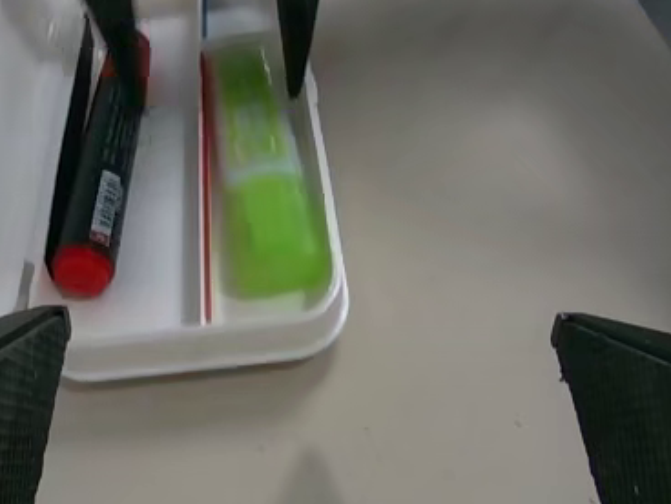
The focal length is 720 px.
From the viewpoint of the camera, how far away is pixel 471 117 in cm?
25.6

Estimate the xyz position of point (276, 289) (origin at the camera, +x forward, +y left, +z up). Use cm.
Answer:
(20.4, 1.7, -1.1)

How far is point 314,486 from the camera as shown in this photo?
0.562 feet

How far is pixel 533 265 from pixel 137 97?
0.144m

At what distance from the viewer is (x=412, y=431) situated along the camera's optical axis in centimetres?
18.0

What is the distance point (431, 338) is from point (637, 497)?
0.114 metres

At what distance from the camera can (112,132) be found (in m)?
0.232

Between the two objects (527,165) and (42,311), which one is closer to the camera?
(42,311)

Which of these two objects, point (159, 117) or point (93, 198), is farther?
point (159, 117)

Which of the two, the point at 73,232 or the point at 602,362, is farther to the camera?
the point at 73,232

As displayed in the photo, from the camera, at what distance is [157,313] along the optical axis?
0.662 feet

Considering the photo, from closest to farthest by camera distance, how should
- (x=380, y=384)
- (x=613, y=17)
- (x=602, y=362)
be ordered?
(x=602, y=362), (x=380, y=384), (x=613, y=17)

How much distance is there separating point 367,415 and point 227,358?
39 millimetres

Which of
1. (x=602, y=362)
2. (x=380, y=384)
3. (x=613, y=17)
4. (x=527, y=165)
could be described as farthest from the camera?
(x=613, y=17)

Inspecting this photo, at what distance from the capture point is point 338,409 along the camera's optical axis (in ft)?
0.606

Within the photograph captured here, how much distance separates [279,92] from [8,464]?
19.2 centimetres

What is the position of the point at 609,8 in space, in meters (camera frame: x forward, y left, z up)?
(0.299, -0.108, 0.096)

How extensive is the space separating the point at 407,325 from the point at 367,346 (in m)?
0.013

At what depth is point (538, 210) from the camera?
0.745ft

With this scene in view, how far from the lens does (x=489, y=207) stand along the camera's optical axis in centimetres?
22.9

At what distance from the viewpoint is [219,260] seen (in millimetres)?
214

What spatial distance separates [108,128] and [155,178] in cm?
2.2

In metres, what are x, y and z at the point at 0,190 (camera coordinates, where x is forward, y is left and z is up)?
(0.206, 0.099, 0.018)
